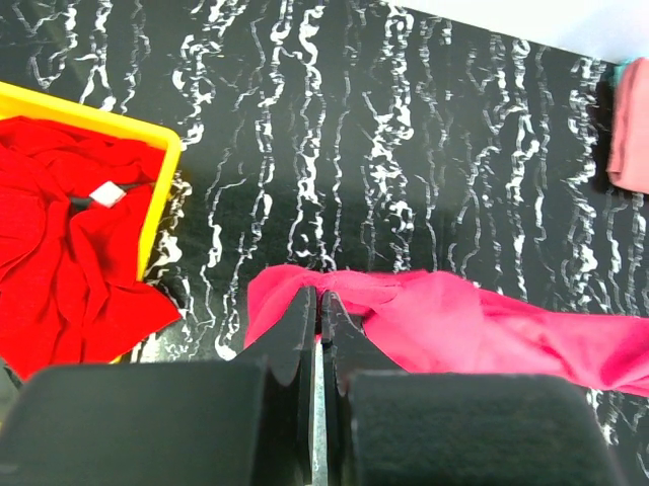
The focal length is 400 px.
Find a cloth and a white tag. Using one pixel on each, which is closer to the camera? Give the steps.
Cloth: at (438, 324), depth ≈ 21.4 cm
White tag: at (106, 194), depth ≈ 42.1 cm
Compare the depths: 21.4 < 42.1
Closer to the camera: cloth
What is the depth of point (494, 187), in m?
0.584
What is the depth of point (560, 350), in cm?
22.8
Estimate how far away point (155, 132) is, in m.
0.420
